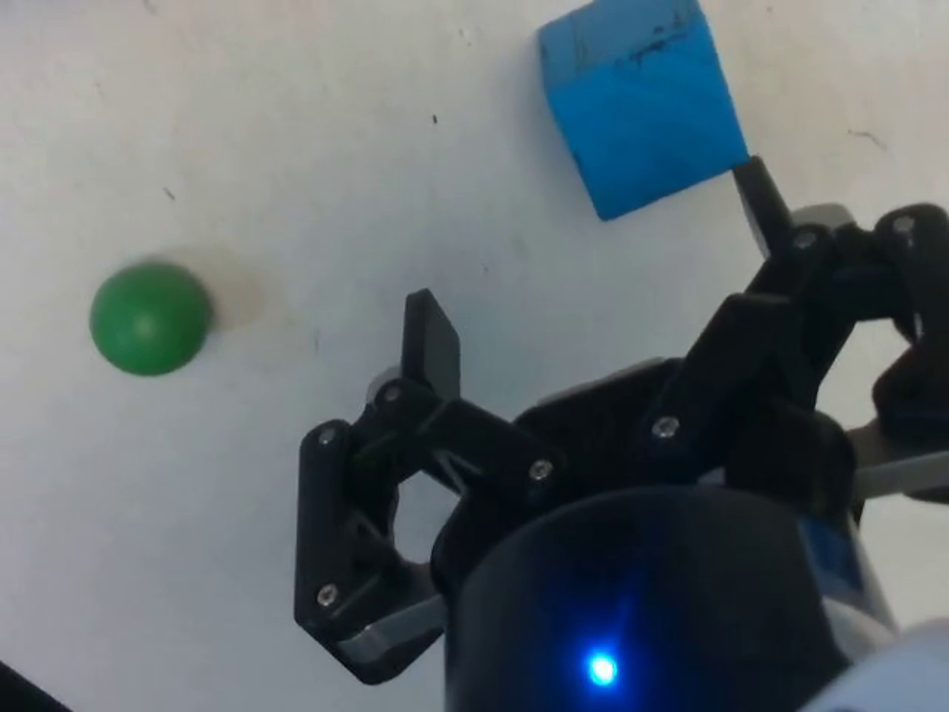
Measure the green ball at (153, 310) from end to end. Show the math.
True span: about 4.7 cm
Edges: (123, 371), (177, 264)
Span in the image = sqrt((177 - 123)^2 + (371 - 264)^2) = 120 px
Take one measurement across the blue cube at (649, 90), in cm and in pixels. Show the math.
True span: about 4.8 cm
Edges: (560, 128), (719, 61)
Span in the image = sqrt((719 - 560)^2 + (128 - 61)^2) = 173 px
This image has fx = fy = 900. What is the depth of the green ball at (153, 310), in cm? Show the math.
Depth = focal length * true span / span in the image = 900 * 4.7 / 120 = 35.2 cm
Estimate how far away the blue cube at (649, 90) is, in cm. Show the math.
Depth = focal length * true span / span in the image = 900 * 4.8 / 173 = 25.0 cm
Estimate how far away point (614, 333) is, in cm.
38.3
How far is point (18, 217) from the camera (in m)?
0.350
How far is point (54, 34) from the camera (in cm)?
30.4
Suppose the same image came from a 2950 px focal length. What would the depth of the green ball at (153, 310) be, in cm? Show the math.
Depth = focal length * true span / span in the image = 2950 * 4.7 / 120 = 115.5 cm
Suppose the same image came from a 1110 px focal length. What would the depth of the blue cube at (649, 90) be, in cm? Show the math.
Depth = focal length * true span / span in the image = 1110 * 4.8 / 173 = 30.8 cm
